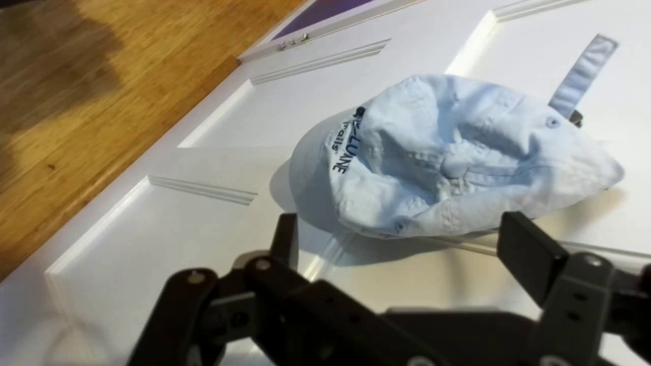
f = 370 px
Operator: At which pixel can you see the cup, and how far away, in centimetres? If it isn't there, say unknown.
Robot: unknown
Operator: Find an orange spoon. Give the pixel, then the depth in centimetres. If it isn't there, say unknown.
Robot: unknown
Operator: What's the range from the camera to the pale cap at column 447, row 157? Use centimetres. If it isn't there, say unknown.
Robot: Approximately 26 cm.
